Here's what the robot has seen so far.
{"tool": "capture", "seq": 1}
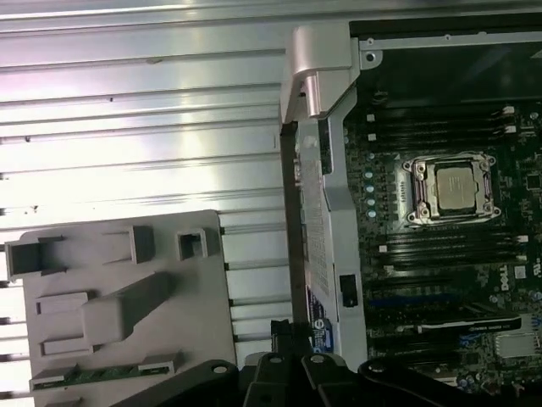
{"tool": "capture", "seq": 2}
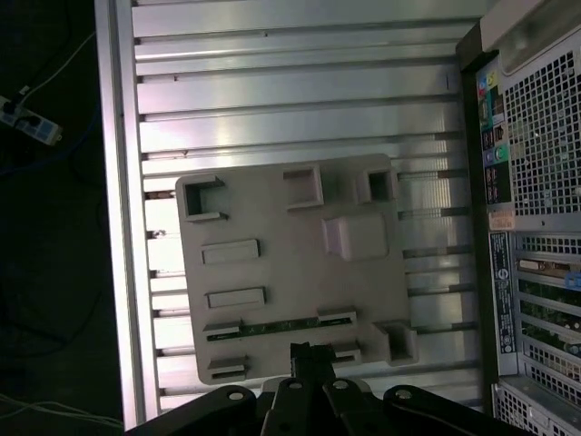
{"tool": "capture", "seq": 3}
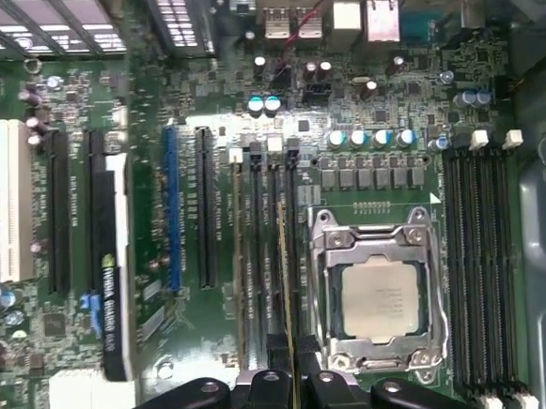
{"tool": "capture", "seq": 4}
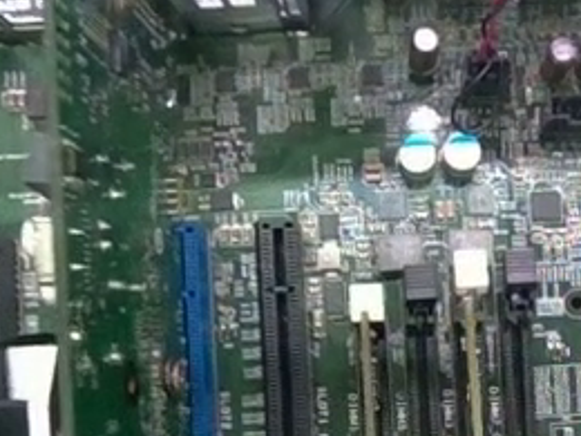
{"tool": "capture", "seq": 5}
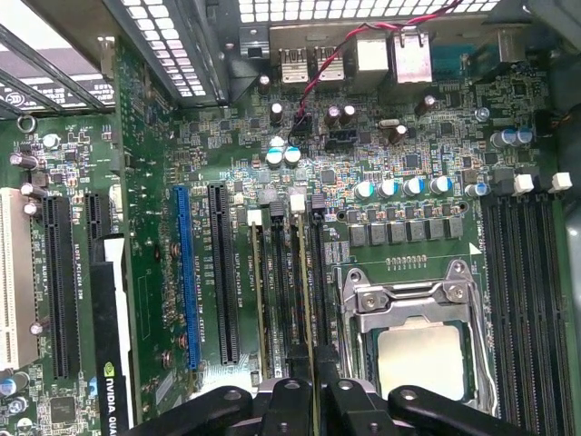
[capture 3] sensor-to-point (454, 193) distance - 8.5 inches
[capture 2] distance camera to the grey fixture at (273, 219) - 14.0 inches
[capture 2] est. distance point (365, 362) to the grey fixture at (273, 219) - 6.6 inches
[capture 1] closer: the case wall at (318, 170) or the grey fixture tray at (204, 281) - the case wall
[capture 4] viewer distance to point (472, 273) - 6.7 inches
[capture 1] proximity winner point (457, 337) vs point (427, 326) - point (427, 326)
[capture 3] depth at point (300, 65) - 8.5 inches
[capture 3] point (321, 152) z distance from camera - 8.5 inches
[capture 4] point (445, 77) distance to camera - 7.7 inches
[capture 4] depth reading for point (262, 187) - 7.8 inches
